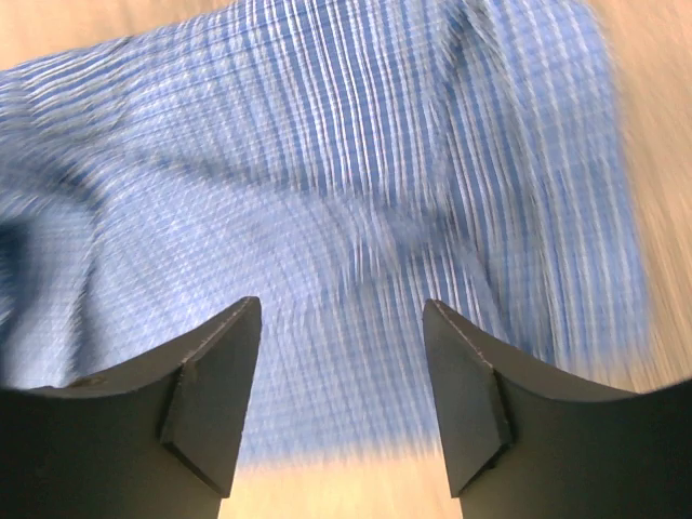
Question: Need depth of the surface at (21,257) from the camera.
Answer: 22.4 cm

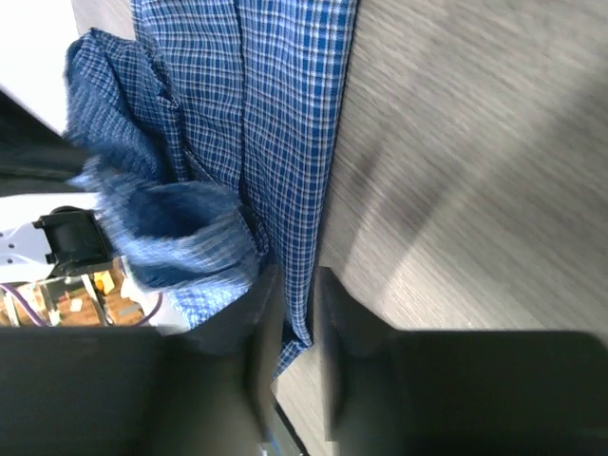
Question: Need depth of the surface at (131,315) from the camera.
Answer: 344.3 cm

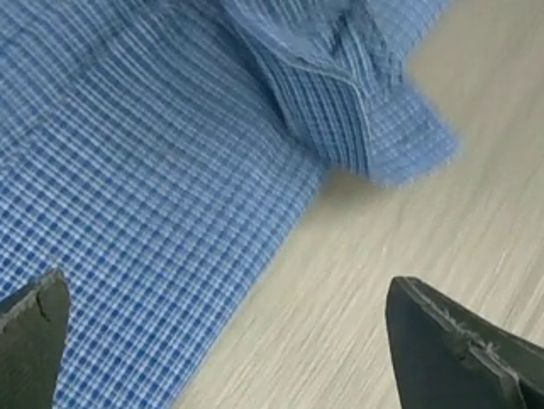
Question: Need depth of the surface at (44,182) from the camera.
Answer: 32.9 cm

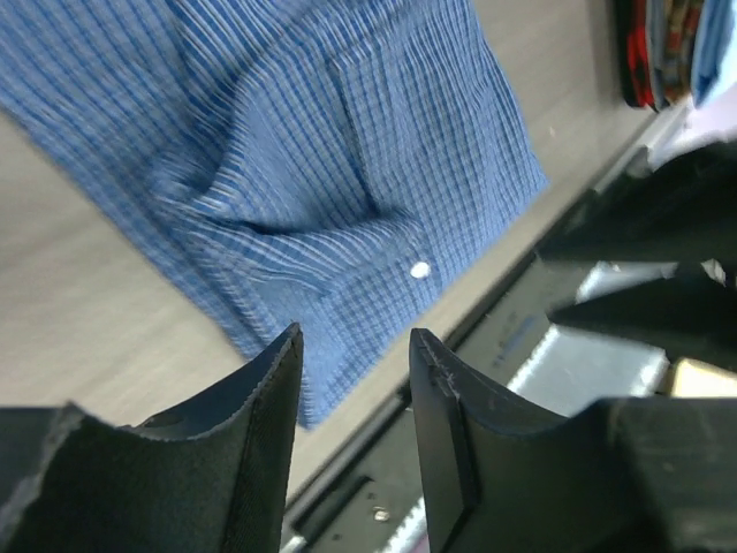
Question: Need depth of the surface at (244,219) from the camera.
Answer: 18.6 cm

